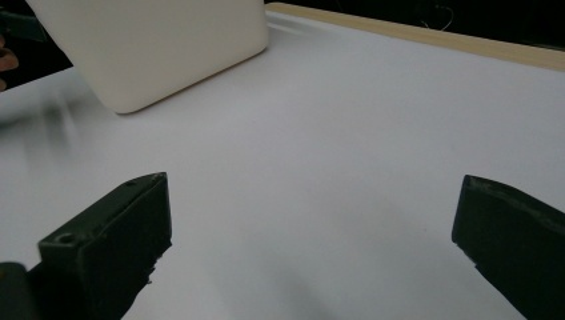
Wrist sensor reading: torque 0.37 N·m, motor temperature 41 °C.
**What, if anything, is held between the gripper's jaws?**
Nothing; the jaws are empty.

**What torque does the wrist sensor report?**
0.37 N·m

**Has the spot @ [165, 46] got more than 200 millimetres of space between it and the camera? (yes/no)**
Yes

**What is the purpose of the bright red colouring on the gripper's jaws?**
The jaws are not red; they are black.

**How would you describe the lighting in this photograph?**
The lighting is rather dim, with soft shadows and reflections on the pale surface.

